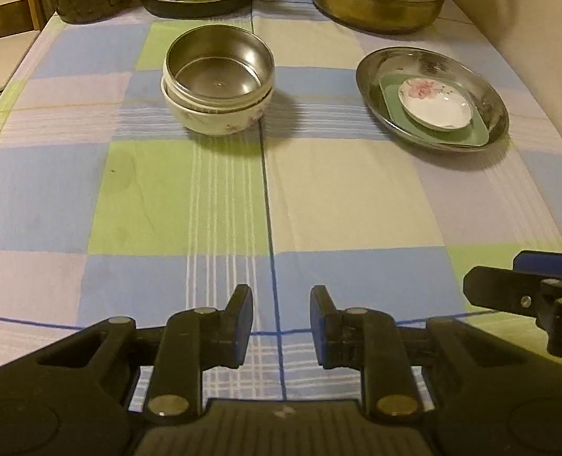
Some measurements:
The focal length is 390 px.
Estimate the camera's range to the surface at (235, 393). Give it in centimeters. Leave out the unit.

28.8

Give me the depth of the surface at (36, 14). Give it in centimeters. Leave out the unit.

115.9

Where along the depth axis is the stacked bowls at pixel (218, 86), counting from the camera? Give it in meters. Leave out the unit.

0.414

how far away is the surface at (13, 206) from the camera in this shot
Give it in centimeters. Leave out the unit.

36.1

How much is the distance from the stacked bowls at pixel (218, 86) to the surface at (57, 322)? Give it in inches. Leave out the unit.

11.7

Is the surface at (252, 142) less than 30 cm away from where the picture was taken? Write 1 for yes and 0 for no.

0

